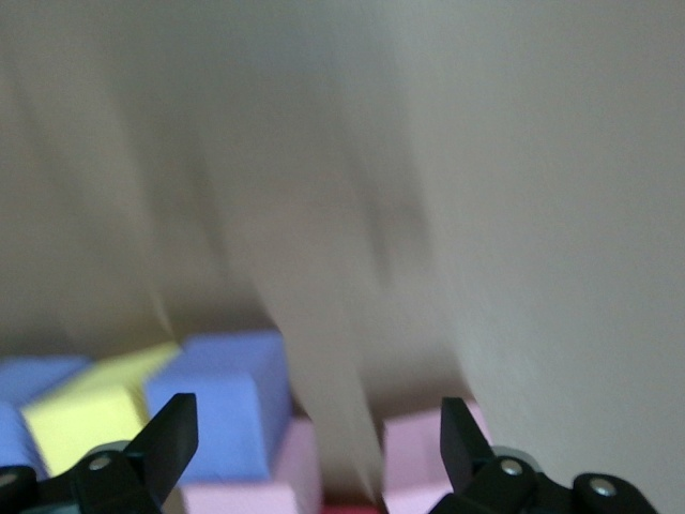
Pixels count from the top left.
> Given the purple block near (219, 412) and the point at (163, 336), return the one farther from the camera.
The point at (163, 336) is the farther one.
> How far away from the viewer does the point at (413, 23) sit?
About 22.0cm from the camera.
> the point at (45, 399) further than 30cm from cam
(yes/no)
No
> Report the depth value at the point at (328, 431).
Somewhere near 27.0cm.
> Let me know whether the point at (301, 293) is farther from the camera than 30cm. (yes/no)
No
